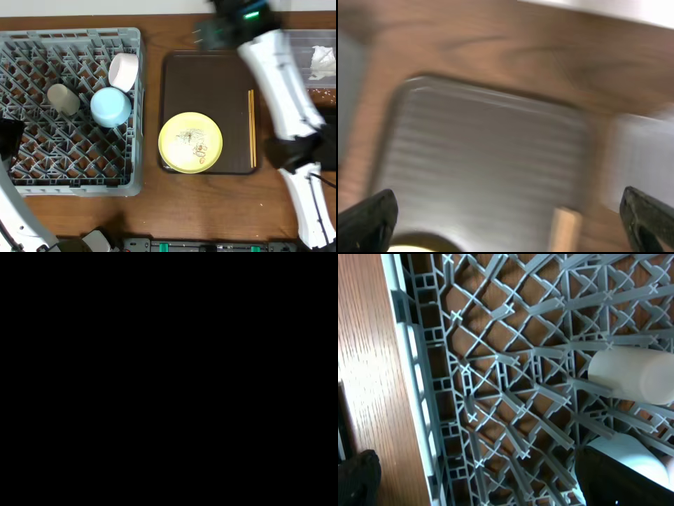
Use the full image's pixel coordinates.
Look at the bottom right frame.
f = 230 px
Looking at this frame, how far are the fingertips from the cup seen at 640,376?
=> ~23.6 cm
